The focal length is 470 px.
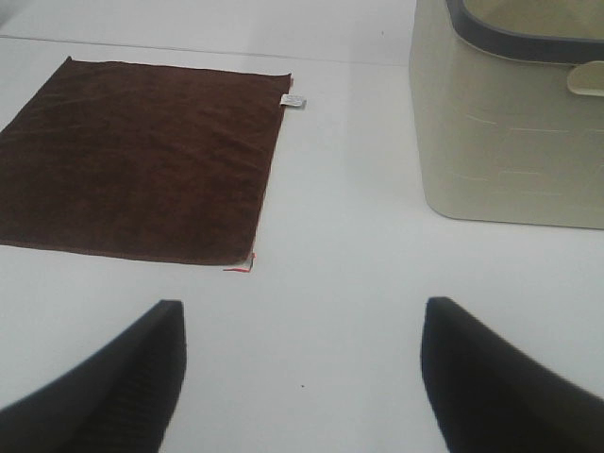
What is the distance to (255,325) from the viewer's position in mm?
310

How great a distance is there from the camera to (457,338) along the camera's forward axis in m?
0.098

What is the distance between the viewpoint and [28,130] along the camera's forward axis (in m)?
0.426

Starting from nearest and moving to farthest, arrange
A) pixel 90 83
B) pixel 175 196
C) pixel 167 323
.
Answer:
pixel 167 323, pixel 175 196, pixel 90 83

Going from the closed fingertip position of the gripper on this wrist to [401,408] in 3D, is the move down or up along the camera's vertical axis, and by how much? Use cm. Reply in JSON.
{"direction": "down", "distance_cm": 8.4}

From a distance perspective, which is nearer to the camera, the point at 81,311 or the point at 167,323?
the point at 167,323

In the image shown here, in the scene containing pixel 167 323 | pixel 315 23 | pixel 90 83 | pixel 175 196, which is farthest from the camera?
pixel 315 23

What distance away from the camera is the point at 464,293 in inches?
12.82

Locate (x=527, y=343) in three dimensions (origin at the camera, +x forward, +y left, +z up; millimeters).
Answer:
(302, -142, -85)

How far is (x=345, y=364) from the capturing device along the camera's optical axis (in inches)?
11.53

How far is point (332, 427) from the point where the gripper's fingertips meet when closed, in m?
0.176

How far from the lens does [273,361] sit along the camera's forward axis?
29.4 cm

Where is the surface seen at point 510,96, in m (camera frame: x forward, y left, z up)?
(0.275, -0.120, 0.066)

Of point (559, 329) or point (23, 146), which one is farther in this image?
point (23, 146)

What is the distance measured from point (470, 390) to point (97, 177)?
0.364 m

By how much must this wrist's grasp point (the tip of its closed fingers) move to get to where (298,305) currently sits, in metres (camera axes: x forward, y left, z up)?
(0.199, 0.003, -0.033)

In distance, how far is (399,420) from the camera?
0.892 ft

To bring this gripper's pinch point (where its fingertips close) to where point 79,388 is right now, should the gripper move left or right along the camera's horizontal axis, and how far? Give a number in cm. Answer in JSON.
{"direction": "left", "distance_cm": 3.6}

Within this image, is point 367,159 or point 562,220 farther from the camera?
point 367,159

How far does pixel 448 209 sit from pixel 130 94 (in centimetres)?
31.5

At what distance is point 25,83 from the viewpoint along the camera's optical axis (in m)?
0.470

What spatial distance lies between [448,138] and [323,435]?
20.2 centimetres

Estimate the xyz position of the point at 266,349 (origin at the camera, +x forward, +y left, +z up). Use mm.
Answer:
(299, 23, -88)

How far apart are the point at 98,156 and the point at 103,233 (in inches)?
3.35

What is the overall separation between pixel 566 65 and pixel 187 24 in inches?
16.86

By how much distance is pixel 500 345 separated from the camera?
9.3 centimetres

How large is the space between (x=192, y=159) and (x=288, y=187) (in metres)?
0.089
